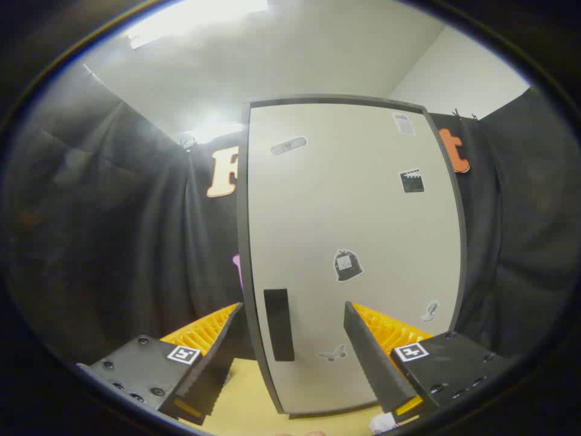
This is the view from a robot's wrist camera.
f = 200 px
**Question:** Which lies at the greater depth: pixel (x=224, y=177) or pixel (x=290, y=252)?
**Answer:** pixel (x=224, y=177)

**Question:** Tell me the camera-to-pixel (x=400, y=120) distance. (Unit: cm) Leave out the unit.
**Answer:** 27.1

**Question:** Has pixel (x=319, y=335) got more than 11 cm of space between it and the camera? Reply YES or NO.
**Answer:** YES

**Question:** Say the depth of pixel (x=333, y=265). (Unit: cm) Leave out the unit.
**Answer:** 24.3

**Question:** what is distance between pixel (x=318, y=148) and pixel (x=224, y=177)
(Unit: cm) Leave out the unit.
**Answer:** 74.9

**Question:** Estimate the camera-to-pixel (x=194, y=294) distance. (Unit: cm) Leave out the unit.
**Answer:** 79.2

